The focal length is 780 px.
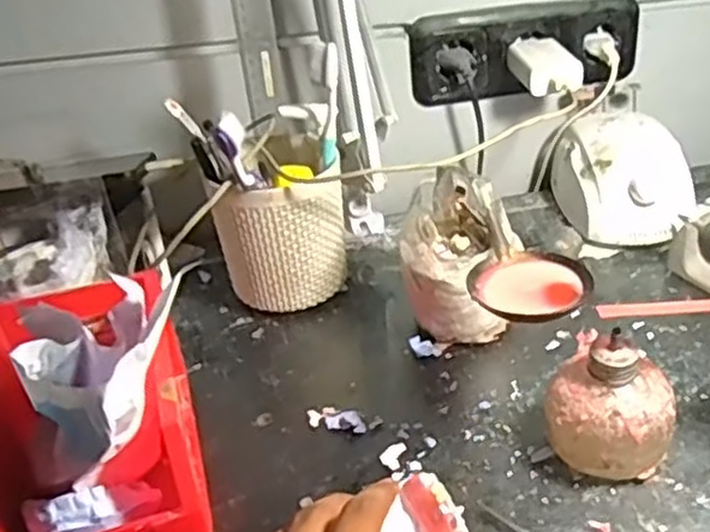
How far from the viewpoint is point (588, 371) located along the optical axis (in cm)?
44.0

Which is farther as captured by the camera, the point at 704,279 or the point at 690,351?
the point at 704,279

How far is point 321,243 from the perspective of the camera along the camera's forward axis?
589mm

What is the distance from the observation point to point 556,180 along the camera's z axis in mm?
713

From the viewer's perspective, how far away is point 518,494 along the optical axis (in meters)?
0.442

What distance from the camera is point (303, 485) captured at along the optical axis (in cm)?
47.1

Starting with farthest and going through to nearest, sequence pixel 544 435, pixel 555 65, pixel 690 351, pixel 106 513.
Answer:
pixel 555 65 → pixel 690 351 → pixel 544 435 → pixel 106 513

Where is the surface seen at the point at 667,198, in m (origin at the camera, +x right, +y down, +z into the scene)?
(0.263, -0.057, 0.623)

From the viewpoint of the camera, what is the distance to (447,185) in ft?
1.772

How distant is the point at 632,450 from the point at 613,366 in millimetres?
48

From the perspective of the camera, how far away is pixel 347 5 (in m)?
0.580

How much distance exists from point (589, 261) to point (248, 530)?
34.7 centimetres

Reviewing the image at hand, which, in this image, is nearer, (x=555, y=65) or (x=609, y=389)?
(x=609, y=389)

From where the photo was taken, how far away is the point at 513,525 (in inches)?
16.62

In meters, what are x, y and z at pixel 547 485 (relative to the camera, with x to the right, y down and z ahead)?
(0.113, 0.128, 0.444)

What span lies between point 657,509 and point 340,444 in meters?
0.195

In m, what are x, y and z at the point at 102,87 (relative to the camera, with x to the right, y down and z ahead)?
(-0.191, -0.141, 0.669)

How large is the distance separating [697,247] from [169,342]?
1.308 feet

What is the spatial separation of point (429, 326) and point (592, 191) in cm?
19.7

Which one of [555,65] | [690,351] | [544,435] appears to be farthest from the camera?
[555,65]

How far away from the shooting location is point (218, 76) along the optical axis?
2.187 ft

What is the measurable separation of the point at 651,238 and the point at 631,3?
22.4 cm
